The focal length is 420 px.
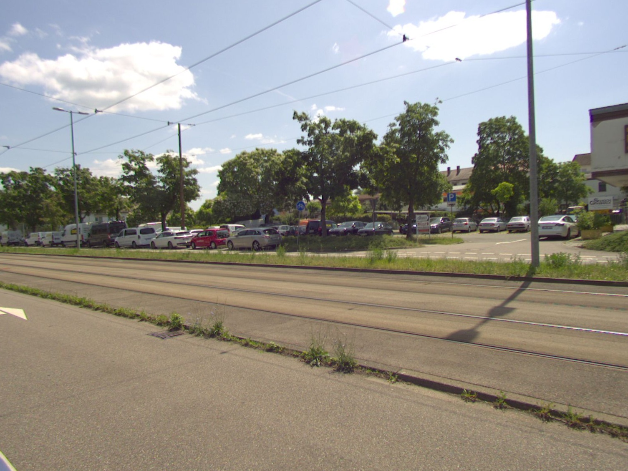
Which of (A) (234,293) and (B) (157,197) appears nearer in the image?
(A) (234,293)

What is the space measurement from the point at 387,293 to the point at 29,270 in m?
17.2

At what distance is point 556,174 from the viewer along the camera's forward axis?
2604 inches

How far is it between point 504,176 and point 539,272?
4403 centimetres

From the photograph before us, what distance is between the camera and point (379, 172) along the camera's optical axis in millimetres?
26779

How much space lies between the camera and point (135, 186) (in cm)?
4170

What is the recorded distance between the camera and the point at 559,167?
64860 mm

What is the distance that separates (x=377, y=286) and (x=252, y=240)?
1847 cm

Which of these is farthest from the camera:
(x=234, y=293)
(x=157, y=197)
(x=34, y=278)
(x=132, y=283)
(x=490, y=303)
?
(x=157, y=197)

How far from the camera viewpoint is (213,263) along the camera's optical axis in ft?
56.0

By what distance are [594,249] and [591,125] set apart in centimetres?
904

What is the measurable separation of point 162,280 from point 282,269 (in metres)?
3.89

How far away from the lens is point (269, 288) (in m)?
10.1

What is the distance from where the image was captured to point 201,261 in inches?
698

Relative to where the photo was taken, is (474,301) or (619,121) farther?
(619,121)

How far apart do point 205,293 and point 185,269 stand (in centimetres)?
667

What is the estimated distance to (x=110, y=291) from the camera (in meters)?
10.7

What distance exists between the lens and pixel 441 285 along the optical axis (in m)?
9.49

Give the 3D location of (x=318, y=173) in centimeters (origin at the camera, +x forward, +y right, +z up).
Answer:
(2751, 28, 401)

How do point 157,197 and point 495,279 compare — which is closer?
point 495,279

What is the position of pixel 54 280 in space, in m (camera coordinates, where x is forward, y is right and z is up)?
(13.78, -8.79, -1.48)

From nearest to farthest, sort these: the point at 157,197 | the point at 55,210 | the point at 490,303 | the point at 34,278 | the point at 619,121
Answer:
1. the point at 490,303
2. the point at 34,278
3. the point at 619,121
4. the point at 157,197
5. the point at 55,210

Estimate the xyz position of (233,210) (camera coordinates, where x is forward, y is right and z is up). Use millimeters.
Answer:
(61184, -12031, 3530)
